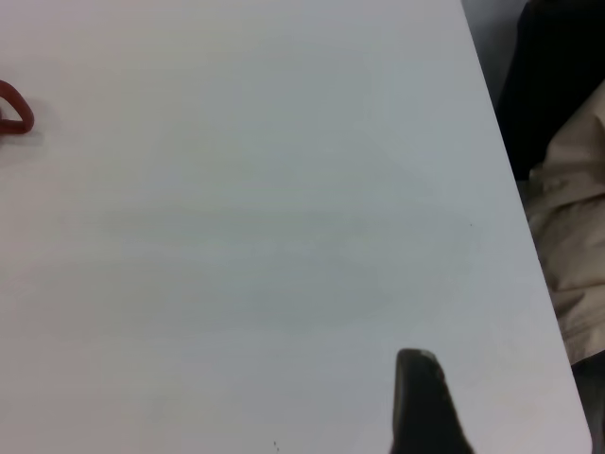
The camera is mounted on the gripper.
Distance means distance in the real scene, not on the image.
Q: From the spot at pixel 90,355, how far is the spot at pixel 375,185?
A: That's roughly 28.5 cm.
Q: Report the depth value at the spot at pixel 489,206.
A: Depth: 53.7 cm.
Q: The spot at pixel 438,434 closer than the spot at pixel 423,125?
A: yes
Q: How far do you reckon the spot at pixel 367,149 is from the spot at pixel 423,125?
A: About 6.9 cm, straight-line.
